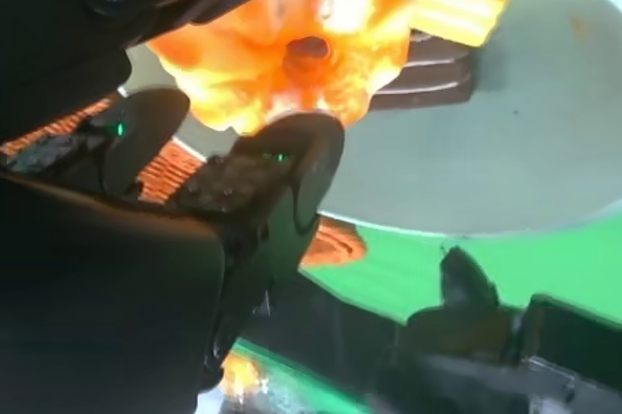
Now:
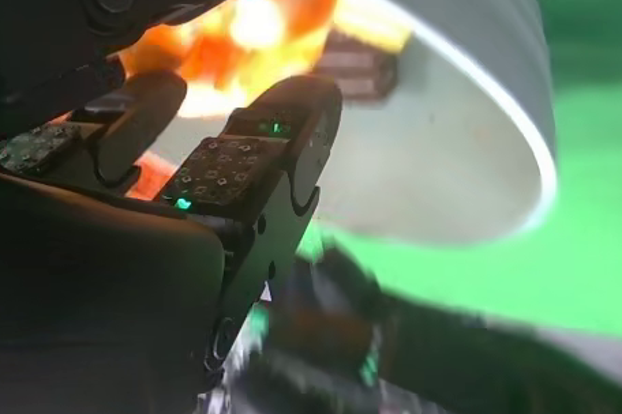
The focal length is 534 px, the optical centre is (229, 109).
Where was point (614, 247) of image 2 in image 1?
out of view
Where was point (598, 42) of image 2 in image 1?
out of view
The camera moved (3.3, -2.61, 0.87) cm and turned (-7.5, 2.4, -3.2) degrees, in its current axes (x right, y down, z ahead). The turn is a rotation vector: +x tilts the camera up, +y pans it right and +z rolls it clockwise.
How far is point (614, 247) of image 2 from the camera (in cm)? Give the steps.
Match in image 1: out of view, so can't triangulate
Depth by eye ~ 36.3 cm
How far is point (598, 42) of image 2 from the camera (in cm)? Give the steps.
Match in image 1: out of view, so can't triangulate
Depth by eye ~ 21.3 cm
